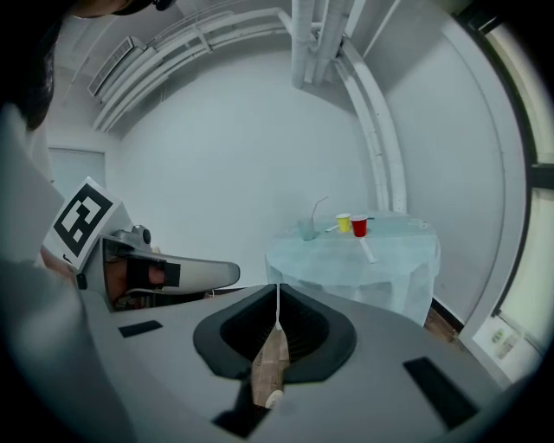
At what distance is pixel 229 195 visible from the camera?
46.18 inches

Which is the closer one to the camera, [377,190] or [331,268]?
[331,268]

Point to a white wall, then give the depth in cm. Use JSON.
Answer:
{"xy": [226, 157], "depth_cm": 111.0}

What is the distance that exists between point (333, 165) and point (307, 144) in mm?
291

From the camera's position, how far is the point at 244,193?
3.799 ft

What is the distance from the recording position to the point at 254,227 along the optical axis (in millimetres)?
1207

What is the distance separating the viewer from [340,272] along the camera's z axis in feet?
1.055

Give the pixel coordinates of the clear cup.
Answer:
(307, 229)

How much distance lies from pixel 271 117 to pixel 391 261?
4.386ft

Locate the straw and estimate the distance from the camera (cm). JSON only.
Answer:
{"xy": [314, 208], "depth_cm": 112.1}

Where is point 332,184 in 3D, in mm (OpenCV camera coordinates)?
(484, -316, 1076)

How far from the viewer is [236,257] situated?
1.273m

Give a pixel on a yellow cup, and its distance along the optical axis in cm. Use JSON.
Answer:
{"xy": [344, 224], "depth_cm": 57.0}

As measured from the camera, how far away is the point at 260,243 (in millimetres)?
1226

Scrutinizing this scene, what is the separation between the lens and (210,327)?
4.5cm

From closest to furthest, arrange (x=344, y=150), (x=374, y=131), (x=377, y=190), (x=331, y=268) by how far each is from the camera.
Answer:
(x=331, y=268) < (x=374, y=131) < (x=377, y=190) < (x=344, y=150)

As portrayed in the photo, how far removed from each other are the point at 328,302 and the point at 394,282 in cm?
29.7

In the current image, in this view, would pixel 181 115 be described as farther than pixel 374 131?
Yes

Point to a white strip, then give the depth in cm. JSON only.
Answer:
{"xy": [368, 252], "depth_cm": 36.2}

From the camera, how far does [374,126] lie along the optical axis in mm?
627

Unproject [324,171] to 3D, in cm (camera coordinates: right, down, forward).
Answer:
(40.5, -42.7, 106.6)

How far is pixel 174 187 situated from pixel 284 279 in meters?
1.531
